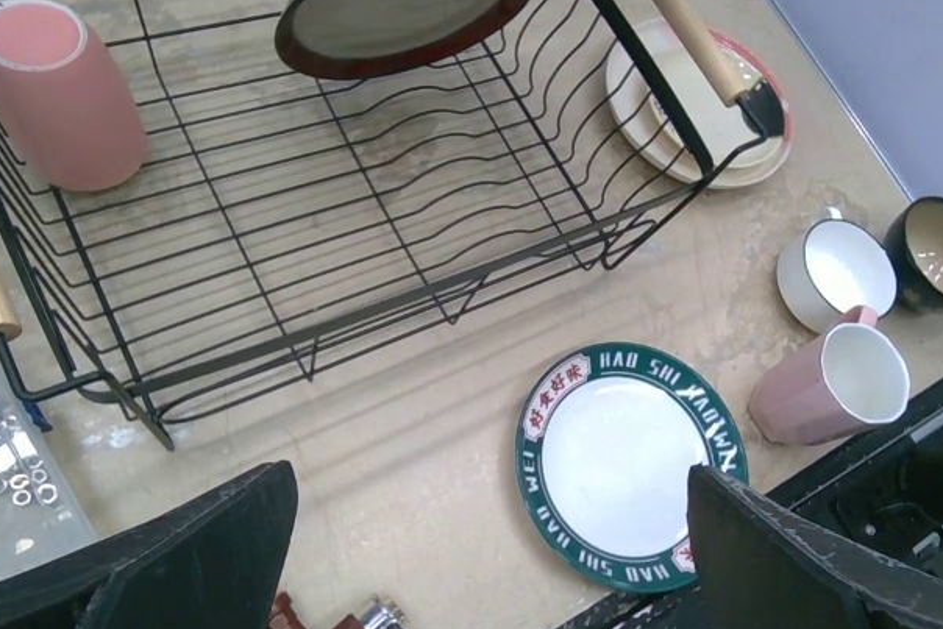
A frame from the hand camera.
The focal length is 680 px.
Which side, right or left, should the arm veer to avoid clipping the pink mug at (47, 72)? right
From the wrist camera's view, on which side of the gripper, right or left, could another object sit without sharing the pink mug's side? right
